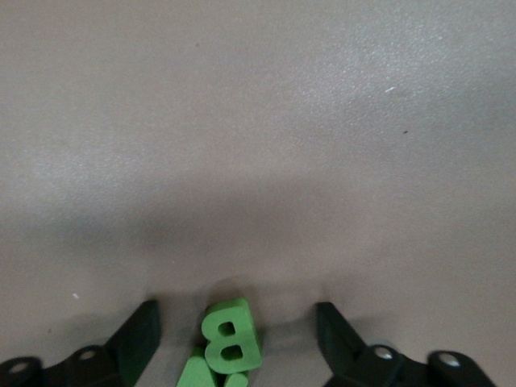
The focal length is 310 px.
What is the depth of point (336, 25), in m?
0.127
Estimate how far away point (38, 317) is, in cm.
15.0
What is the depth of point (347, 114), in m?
0.131
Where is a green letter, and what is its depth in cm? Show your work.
Position in the image: (231, 352)
Opposite edges: (209, 342), (254, 331)
Apparent size = sqrt((254 - 209)**2 + (342 - 331)**2) = 46 px
Actual size ~ 2.0 cm
Distance = focal length * actual size / apparent size = 310 * 2.0 / 46 = 13.5 cm
